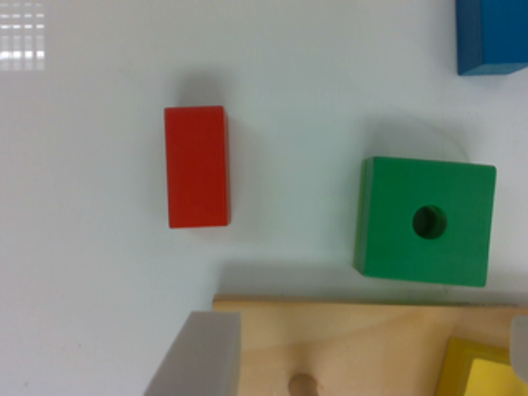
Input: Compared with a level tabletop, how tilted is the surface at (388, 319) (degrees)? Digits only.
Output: 23
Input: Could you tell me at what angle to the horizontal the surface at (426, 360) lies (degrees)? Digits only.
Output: 4
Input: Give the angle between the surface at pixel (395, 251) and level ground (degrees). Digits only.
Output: 2
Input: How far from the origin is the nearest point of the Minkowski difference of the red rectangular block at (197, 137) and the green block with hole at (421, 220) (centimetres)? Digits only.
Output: 6.6
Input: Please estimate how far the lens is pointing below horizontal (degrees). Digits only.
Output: 89
